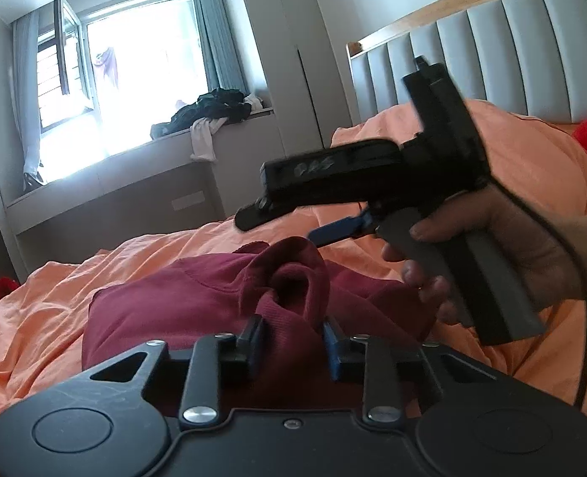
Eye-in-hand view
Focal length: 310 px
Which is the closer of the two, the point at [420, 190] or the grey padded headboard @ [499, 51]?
the point at [420, 190]
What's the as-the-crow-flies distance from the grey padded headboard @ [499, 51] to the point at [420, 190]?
0.97 m
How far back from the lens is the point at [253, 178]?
1.91 m
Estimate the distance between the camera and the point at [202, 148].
1.69 m
